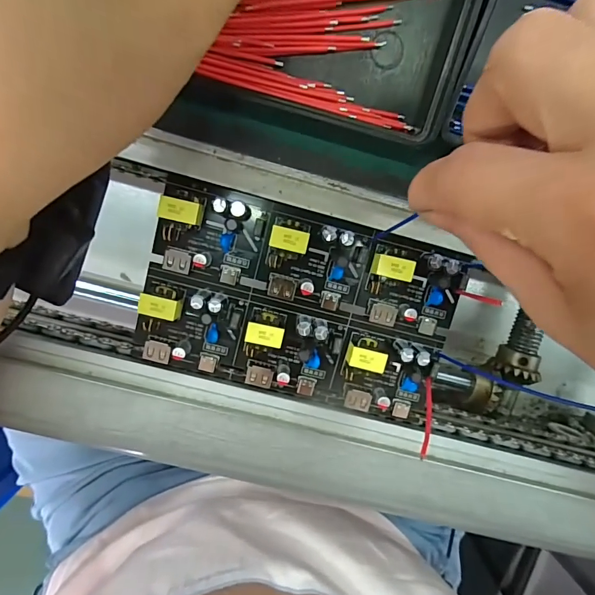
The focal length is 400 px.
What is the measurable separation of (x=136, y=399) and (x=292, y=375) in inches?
3.06

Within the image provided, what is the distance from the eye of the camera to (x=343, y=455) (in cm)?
20.1

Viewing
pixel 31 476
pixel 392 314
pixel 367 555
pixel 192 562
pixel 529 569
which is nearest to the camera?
pixel 392 314

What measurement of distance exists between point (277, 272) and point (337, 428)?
0.282 ft

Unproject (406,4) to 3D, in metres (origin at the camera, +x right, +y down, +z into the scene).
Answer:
(0.043, -0.115, 0.155)

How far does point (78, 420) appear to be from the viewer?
19.5 cm

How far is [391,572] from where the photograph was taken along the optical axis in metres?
0.244

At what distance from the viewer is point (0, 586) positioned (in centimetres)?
77.3

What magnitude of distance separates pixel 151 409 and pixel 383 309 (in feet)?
0.409

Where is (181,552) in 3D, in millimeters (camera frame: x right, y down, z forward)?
(-68, 149, 232)

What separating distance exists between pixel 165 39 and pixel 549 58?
0.087m

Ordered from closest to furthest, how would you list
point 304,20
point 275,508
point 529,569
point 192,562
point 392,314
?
point 304,20 < point 392,314 < point 192,562 < point 275,508 < point 529,569

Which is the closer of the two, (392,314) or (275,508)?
(392,314)

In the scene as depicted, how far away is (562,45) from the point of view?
0.293 ft

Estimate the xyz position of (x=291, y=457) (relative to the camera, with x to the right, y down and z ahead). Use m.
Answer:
(-0.003, 0.080, 0.198)

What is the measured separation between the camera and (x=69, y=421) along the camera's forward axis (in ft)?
0.639

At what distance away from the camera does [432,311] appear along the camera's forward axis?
20.3 centimetres

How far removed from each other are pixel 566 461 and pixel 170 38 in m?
0.268

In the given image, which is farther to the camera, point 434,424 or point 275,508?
point 275,508

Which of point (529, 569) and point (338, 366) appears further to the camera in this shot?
point (529, 569)

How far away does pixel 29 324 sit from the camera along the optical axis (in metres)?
0.199

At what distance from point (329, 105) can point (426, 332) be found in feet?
0.387

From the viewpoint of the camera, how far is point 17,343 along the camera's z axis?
0.193 meters
